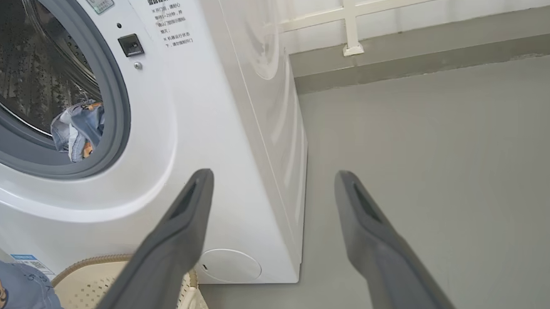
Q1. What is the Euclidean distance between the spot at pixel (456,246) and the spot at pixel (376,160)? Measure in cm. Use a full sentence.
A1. Between the spot at pixel (456,246) and the spot at pixel (376,160), the distance is 25.3 centimetres.

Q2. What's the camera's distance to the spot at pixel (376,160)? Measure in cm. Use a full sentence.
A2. The camera is separated from the spot at pixel (376,160) by 71.2 centimetres.

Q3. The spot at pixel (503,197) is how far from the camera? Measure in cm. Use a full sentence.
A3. Measured from the camera, the spot at pixel (503,197) is 55.1 centimetres away.

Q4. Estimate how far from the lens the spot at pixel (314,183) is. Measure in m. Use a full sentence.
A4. The distance between the lens and the spot at pixel (314,183) is 0.699 metres.

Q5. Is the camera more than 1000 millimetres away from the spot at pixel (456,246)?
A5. no

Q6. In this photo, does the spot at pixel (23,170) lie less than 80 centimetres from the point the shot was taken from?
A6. yes

